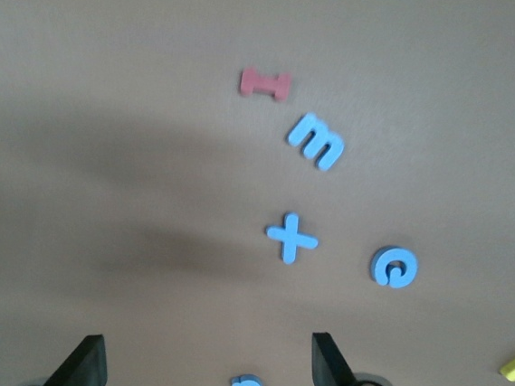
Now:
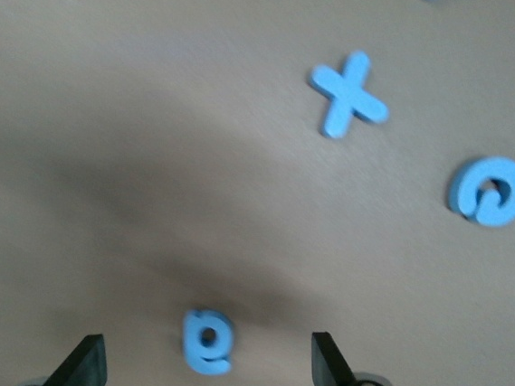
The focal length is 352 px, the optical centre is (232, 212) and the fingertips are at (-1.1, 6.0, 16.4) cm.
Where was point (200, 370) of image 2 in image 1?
out of view
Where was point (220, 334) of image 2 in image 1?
out of view
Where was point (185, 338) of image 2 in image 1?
out of view
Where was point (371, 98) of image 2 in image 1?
[305, 237]
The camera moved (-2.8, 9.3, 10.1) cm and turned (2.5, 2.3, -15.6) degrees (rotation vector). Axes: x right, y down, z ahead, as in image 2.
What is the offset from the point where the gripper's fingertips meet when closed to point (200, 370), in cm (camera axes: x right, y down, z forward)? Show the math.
Match in image 1: out of view, so can't triangulate
Estimated depth ≈ 17.9 cm
Right of the camera = (x − centre x) × depth ÷ focal length = (200 − 232) × 17.9 ÷ 352 = -1.6 cm
Down from the camera = (y − centre y) × depth ÷ focal length = (370 − 212) × 17.9 ÷ 352 = 8.0 cm
Offset = (right, down, depth) − fingertips = (-1.6, 8.0, 17.9) − (-1.1, 6.0, 16.4) = (-0.5, 2.0, 1.5) cm
If I closed now, would that point be between the fingertips? no
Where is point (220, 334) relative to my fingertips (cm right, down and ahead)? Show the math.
Match in image 1: out of view, so can't triangulate
Estimated depth ≈ 17.6 cm
Right of the camera = (x − centre x) × depth ÷ focal length = (220 − 232) × 17.6 ÷ 352 = -0.6 cm
Down from the camera = (y − centre y) × depth ÷ focal length = (334 − 212) × 17.6 ÷ 352 = 6.1 cm
Offset = (right, down, depth) − fingertips = (-0.6, 6.1, 17.6) − (-1.1, 6.0, 16.4) = (0.5, 0.1, 1.2) cm
If I closed now, would that point be between the fingertips? maybe
